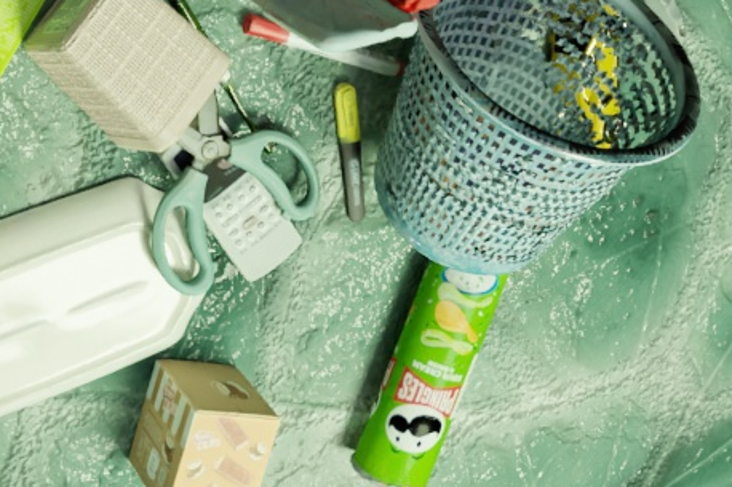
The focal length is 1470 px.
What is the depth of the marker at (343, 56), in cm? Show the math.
Edges: (241, 20), (401, 72)
Actual span across the line of sight ≈ 13.4 cm
Span in the image = sqrt((401 - 241)^2 + (72 - 20)^2) = 168 px
Distance from the camera = focal length * actual span / span in the image = 1470 * 13.4 / 168 = 117.2 cm
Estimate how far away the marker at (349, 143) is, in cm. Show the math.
Edges: (343, 82), (356, 221)
Actual span across the line of sight ≈ 11.6 cm
Span in the image = sqrt((356 - 343)^2 + (221 - 82)^2) = 140 px
Distance from the camera = focal length * actual span / span in the image = 1470 * 11.6 / 140 = 121.8 cm
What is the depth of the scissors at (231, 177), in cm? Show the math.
Edges: (183, 131), (299, 247)
Actual span across the line of sight ≈ 12.8 cm
Span in the image = sqrt((299 - 183)^2 + (247 - 131)^2) = 164 px
Distance from the camera = focal length * actual span / span in the image = 1470 * 12.8 / 164 = 114.7 cm
